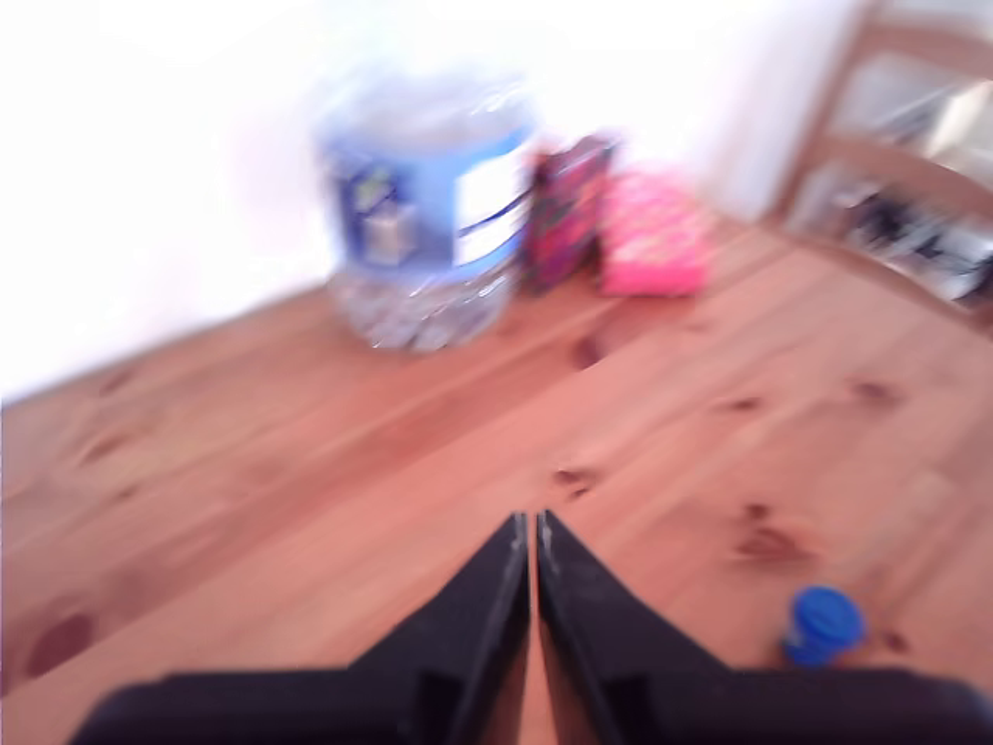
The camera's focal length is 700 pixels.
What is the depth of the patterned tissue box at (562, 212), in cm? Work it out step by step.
True size ≈ 13.5 cm
Endpoints: (544, 291), (580, 138)
Apparent size = √((580 - 544)² + (291 - 138)²) = 157 px
Depth = focal length × true size / apparent size = 700 × 13.5 / 157 = 60.2 cm
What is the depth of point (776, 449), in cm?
51.8
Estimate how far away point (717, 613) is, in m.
0.42
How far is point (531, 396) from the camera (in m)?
0.55
